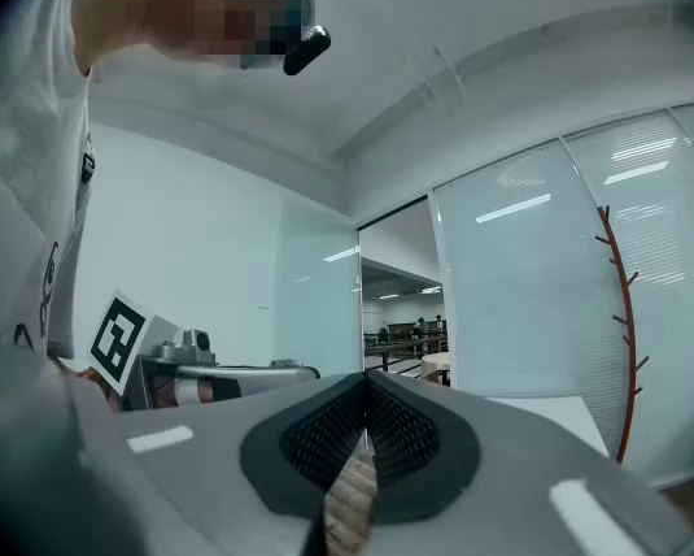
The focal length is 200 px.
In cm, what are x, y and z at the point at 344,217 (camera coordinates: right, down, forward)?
(-3.4, -64.8, 205.7)

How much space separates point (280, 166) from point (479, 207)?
1.87m

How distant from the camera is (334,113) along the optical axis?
71.13 inches

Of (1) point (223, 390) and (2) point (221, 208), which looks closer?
(1) point (223, 390)

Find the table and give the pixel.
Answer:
[548, 413]

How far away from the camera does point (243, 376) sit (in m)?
0.12

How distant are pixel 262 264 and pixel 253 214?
1.274ft

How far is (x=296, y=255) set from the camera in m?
1.59

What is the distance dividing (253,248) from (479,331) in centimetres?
165.2

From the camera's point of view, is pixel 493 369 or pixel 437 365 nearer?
pixel 493 369

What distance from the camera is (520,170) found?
94.6cm

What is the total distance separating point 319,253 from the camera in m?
1.75

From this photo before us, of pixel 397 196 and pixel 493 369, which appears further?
pixel 397 196

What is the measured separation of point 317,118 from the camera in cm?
186.9

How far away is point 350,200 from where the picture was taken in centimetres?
225.1

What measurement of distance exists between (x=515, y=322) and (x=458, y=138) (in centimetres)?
156.0

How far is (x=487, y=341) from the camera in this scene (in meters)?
1.02

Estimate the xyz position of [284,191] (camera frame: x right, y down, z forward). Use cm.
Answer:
(-55.3, -74.9, 161.9)

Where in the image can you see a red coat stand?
(625, 321)
